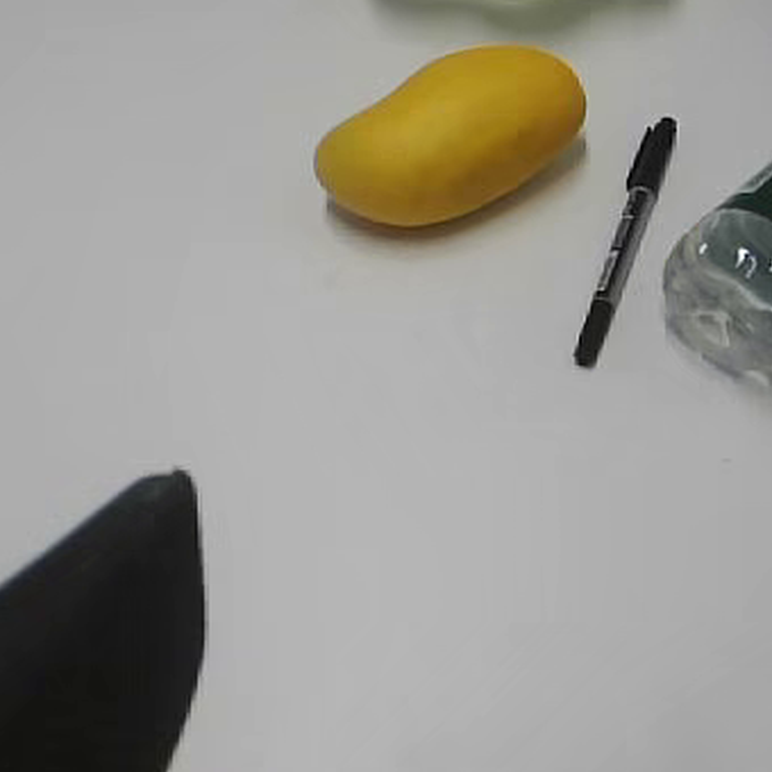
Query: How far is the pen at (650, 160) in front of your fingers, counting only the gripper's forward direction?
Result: ~36.9 centimetres
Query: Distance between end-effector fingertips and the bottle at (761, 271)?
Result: ~29.2 centimetres
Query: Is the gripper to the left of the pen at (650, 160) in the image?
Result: yes
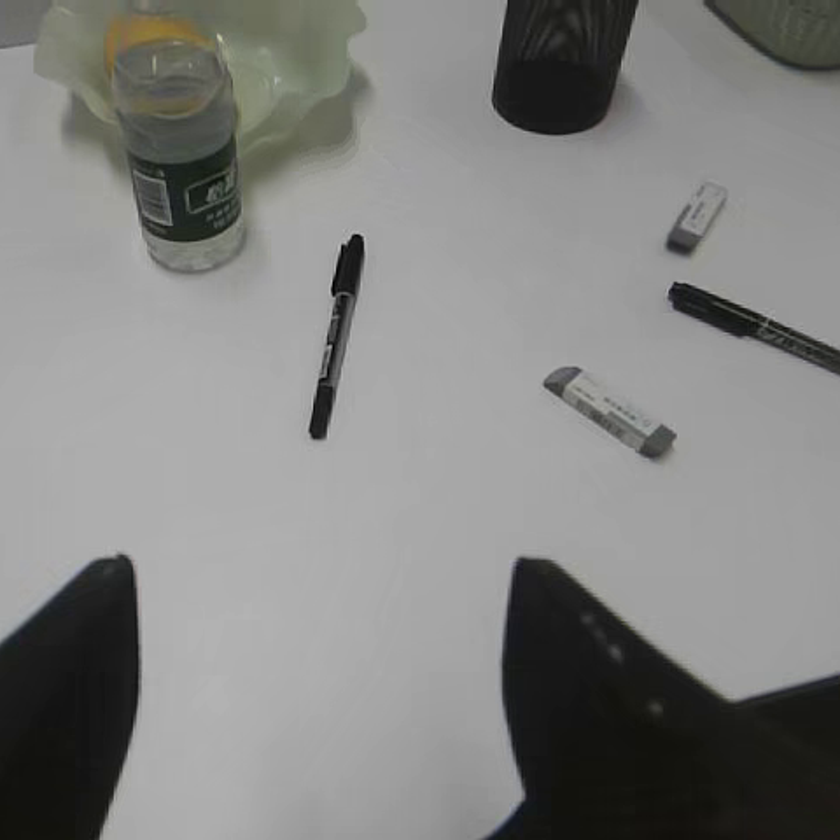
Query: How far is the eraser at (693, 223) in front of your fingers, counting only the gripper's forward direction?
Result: ~39.1 centimetres
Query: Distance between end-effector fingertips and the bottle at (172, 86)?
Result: ~35.1 centimetres
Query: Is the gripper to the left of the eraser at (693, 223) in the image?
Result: yes
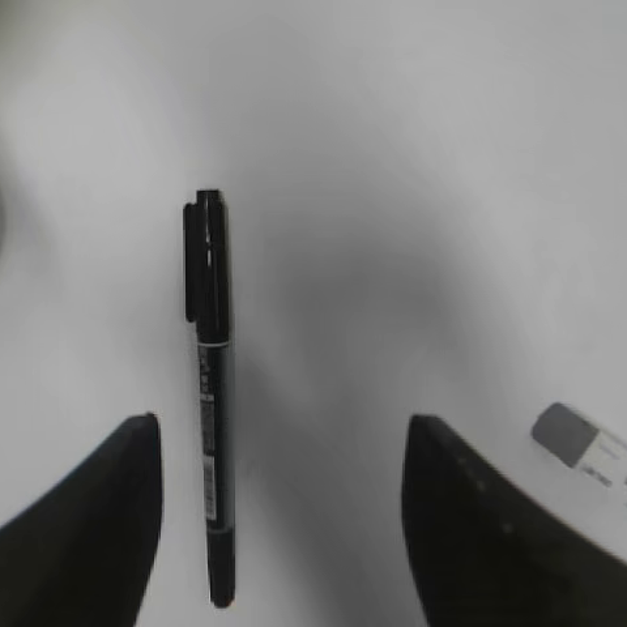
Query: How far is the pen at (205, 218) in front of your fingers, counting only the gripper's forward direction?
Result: ~9.3 centimetres
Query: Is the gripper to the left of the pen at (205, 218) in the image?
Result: no
